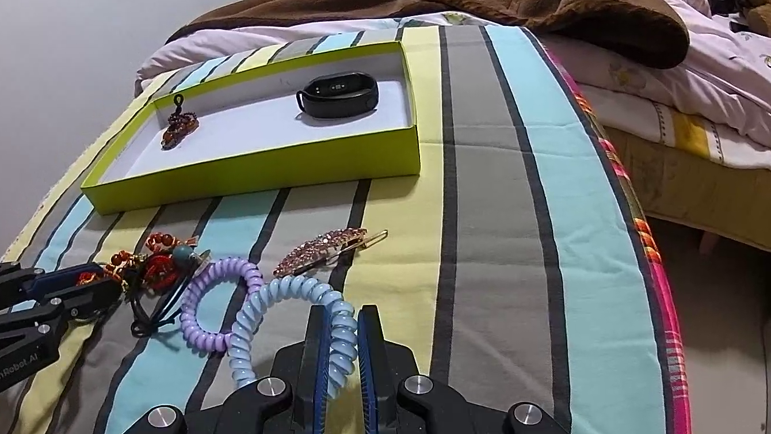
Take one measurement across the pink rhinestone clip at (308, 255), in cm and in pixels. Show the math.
True size: about 5.3 cm
Opposite edges: (274, 270), (367, 230)
Size in pixels = sqrt((367 - 274)^2 + (270 - 230)^2) = 101 px
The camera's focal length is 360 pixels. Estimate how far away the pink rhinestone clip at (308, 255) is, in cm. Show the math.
Distance from the camera = focal length * true size / size in pixels = 360 * 5.3 / 101 = 18.9 cm
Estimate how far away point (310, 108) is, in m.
0.270
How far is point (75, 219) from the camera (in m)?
0.280
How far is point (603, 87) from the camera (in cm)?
40.5
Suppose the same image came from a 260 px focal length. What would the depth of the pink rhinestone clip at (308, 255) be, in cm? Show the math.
Distance from the camera = focal length * true size / size in pixels = 260 * 5.3 / 101 = 13.6 cm
